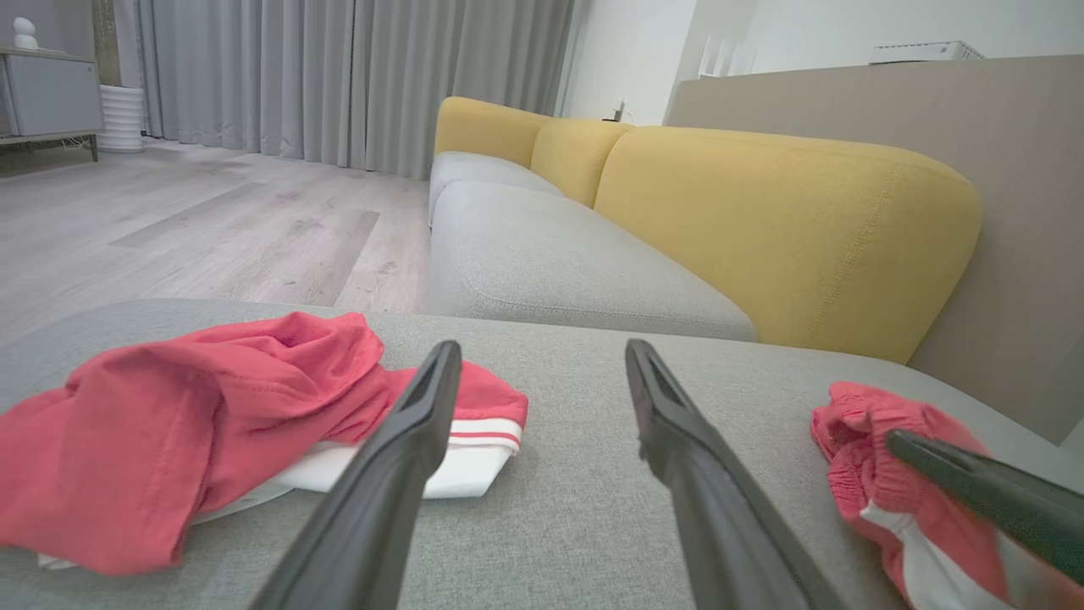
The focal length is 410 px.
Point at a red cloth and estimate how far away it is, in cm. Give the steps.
Pixel: (179, 420)
Opposite edges: (137, 345), (233, 500)
Size in the image = √((233 − 137)² + (500 − 345)²) = 182 px
Real size ≈ 7.7 cm
Distance = focal length × real size ÷ size in the image = 410 × 7.7 ÷ 182 = 17.3 cm
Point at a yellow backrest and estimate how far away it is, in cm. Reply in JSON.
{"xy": [822, 227], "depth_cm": 71.6}
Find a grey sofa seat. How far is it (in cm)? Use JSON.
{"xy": [536, 261], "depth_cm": 71.9}
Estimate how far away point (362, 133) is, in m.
3.223
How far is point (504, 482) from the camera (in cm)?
23.2
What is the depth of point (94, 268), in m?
1.079
